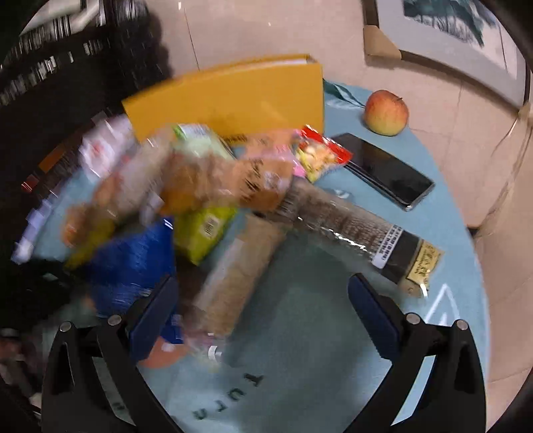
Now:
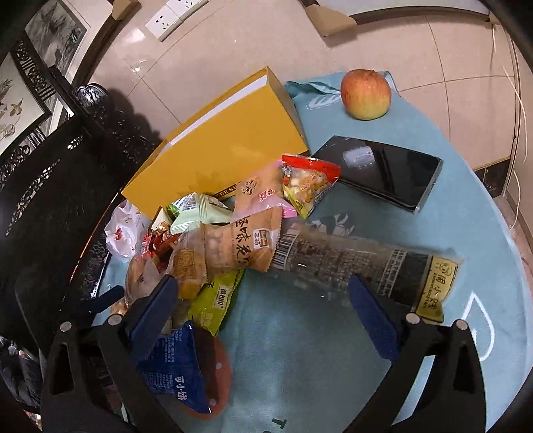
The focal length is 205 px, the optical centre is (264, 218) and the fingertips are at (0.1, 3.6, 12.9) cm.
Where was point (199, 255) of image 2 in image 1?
[203, 176]
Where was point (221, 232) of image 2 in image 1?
[229, 164]
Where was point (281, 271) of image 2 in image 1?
[281, 218]
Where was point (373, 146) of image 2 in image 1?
[380, 152]
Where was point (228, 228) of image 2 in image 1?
[240, 163]
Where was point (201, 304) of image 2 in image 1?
[186, 227]
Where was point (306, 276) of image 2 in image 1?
[310, 225]
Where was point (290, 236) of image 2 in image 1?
[299, 189]
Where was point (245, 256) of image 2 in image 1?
[252, 192]
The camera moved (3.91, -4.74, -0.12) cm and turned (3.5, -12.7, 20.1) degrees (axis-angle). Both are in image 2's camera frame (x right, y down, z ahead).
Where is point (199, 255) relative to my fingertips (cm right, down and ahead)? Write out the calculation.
Match in image 1: (203, 176)
Lens distortion: small
With the camera's turn undone = (203, 176) rotated by (-3.5, 12.7, -20.1) degrees = (242, 205)
Parallax in y = 205 − 255 = -50 px
Pixels from centre = 205 − 218 = -13 px
Depth = (focal length × move down − pixels from centre × move ahead) ÷ parallax = (205 × (-4.74) − (-13) × (-0.12)) ÷ (-50) = (-971.7 − 1.56) ÷ (-50) = -973.26 ÷ (-50) = 19.5 cm
Right of the camera ≈ -6.4 cm
Down from the camera ≈ 3.7 cm
From the fingertips = (right, down, depth) − fingertips = (-6.4, 3.7, 19.5) − (0.1, 3.6, 12.9) = (-6.5, 0.1, 6.6) cm
Would the fingertips close on that exact spot? no
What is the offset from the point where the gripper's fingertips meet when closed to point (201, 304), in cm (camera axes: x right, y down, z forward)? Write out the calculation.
Match in image 1: (186, 227)
Lens distortion: too large to triangulate
Estimated depth ≈ 18.2 cm
Right of the camera ≈ -6.2 cm
Down from the camera ≈ 8.5 cm
From the fingertips = (right, down, depth) − fingertips = (-6.2, 8.5, 18.2) − (0.1, 3.6, 12.9) = (-6.3, 4.9, 5.3) cm
Would the fingertips close on that exact spot? no
